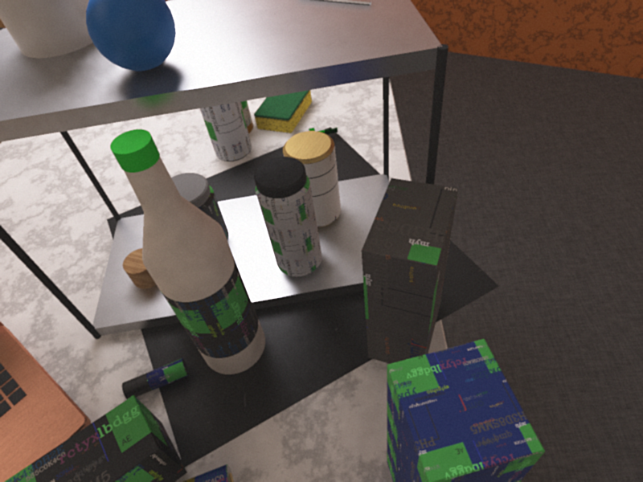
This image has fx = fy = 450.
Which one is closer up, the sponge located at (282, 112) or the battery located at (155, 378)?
the battery

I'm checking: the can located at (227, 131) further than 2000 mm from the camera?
no

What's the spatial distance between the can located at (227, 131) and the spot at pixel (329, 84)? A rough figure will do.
approx. 417 mm

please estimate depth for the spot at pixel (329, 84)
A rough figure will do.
approx. 367 mm

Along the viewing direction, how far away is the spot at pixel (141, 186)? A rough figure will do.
approx. 341 mm

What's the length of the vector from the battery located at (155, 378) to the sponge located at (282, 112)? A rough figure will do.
approx. 513 mm

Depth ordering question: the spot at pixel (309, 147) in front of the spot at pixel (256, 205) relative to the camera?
yes

